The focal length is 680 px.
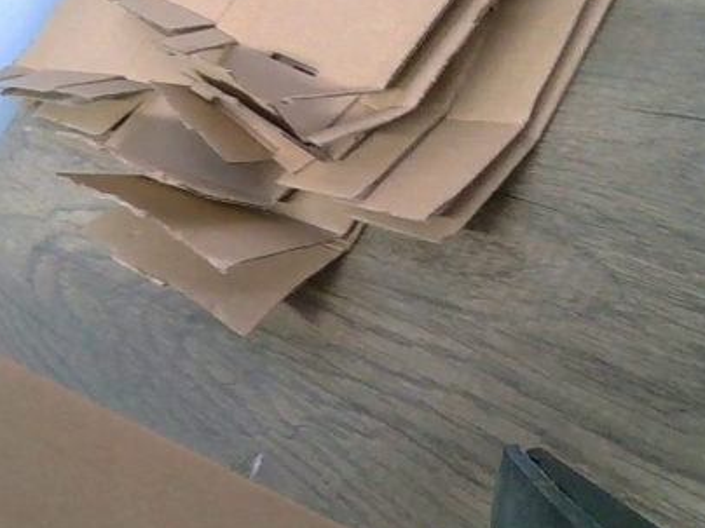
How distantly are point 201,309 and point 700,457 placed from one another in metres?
0.225

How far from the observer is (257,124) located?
360 millimetres

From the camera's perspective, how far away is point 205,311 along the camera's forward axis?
13.35 inches

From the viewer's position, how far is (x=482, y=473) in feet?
0.742

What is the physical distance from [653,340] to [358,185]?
12.1 centimetres

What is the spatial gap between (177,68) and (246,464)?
0.895 ft

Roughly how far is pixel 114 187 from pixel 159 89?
0.096 metres

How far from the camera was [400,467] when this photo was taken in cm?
24.3

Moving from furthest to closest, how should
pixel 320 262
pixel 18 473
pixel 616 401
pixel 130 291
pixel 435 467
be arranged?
pixel 130 291
pixel 320 262
pixel 435 467
pixel 616 401
pixel 18 473

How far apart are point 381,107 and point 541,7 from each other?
7.6cm

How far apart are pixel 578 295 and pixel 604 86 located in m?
0.085

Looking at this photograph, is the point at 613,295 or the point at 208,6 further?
the point at 208,6

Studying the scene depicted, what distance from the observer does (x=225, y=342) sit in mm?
320

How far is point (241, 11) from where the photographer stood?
0.412 metres

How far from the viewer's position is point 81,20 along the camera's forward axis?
593 mm

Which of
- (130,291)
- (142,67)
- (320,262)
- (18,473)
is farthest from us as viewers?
(142,67)

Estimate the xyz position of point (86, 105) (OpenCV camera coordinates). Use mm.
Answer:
(-205, -122, 501)

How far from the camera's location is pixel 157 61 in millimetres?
465

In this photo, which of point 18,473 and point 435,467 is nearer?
point 18,473

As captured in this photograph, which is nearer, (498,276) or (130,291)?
(498,276)

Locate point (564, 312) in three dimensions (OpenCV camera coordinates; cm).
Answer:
(6.9, 1.6, 23.5)

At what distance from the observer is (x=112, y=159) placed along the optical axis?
1.532ft

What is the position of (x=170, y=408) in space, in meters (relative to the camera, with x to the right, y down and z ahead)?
(-0.088, 0.070, 0.322)
